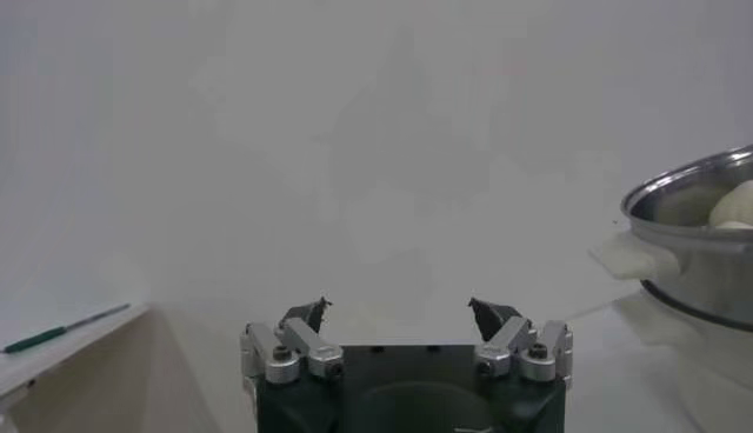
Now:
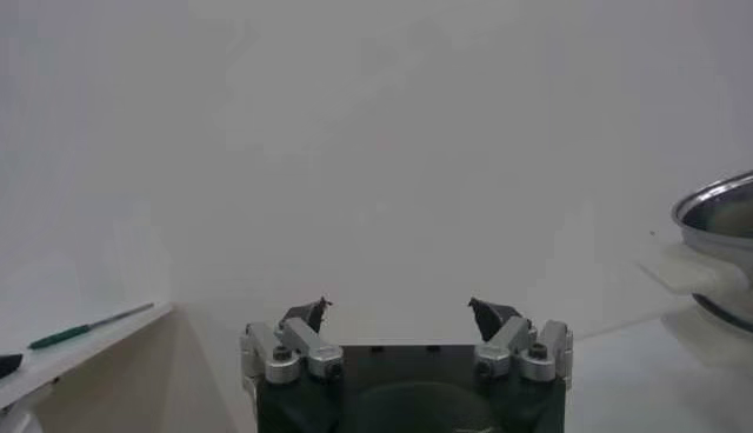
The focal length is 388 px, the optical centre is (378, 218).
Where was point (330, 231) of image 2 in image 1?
[304, 227]
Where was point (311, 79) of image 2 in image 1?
[281, 78]
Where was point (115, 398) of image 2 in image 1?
[95, 398]
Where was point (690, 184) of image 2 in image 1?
[647, 175]
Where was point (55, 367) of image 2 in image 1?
[31, 370]
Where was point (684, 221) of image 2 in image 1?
[631, 212]
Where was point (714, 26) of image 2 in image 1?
[665, 25]
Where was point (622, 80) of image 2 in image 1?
[582, 77]
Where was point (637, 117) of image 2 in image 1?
[597, 112]
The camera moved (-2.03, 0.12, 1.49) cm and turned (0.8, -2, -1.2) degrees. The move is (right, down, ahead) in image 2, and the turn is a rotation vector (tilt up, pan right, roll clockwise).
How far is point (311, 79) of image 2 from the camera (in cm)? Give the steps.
In image 1: (281, 78)
Lens distortion: small
With the camera's turn undone = (281, 78) rotated by (-0.8, 2, 1.2) degrees = (299, 83)
Disparity in x = 299 - 311 = -12 px
Pixels from centre = 299 - 378 = -79 px
Depth = (focal length * move right - pixels from centre * move ahead) / disparity = (388 * (-2.03) - (-79) * 1.49) / (-12) = (-787.64 - (-117.71)) / (-12) = -669.93 / (-12) = 55.8 cm
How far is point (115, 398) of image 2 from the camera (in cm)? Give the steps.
In image 1: (95, 398)
Lens distortion: small
With the camera's turn undone = (95, 398) rotated by (-0.8, 2, 1.2) degrees = (110, 394)
Disparity in x = 110 - 115 = -5 px, too small to triangulate
Depth ≈ 66.5 cm
